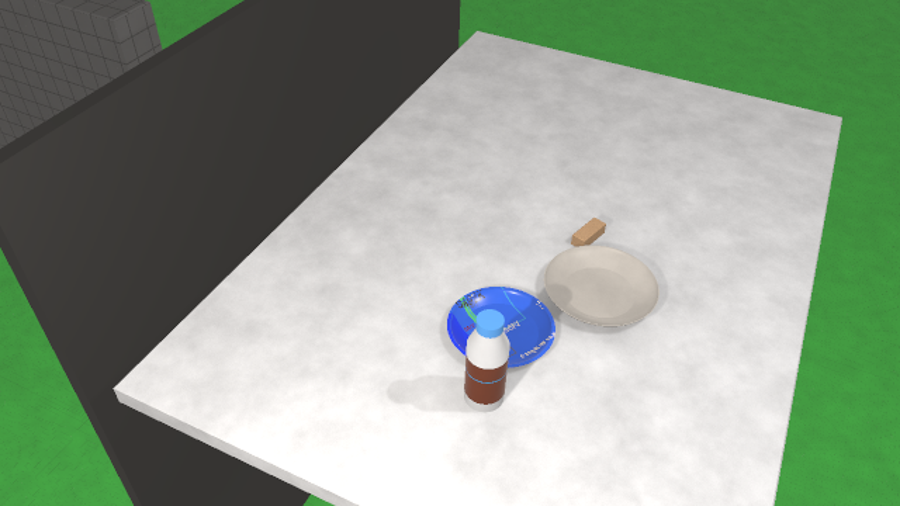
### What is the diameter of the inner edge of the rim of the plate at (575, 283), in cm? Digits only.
15.0

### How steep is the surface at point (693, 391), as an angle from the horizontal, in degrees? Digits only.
0

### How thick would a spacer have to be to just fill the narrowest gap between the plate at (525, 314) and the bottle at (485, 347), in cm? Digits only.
1.0

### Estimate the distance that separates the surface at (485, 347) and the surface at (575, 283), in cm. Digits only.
26.8

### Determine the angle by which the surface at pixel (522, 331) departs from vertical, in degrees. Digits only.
90

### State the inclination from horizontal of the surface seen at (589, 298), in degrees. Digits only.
0

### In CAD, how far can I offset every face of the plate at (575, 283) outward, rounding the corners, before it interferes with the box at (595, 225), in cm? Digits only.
0.8

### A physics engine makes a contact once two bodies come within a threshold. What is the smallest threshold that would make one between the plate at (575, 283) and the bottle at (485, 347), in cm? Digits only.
13.6

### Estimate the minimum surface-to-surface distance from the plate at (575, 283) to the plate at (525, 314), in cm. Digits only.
1.1

